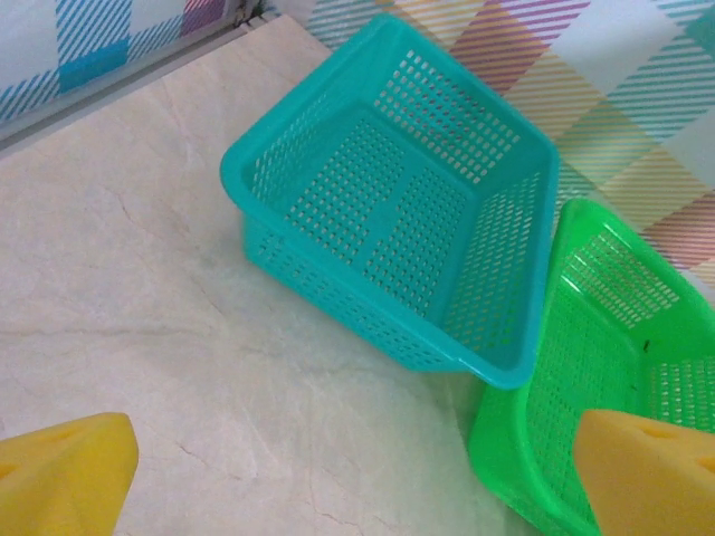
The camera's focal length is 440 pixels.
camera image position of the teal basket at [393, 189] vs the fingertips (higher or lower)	Higher.
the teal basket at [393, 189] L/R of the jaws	Right.
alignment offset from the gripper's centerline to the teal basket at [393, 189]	4.9 cm to the right, 6.5 cm down.
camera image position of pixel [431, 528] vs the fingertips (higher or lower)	Lower.
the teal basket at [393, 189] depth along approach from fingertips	42.1 cm.
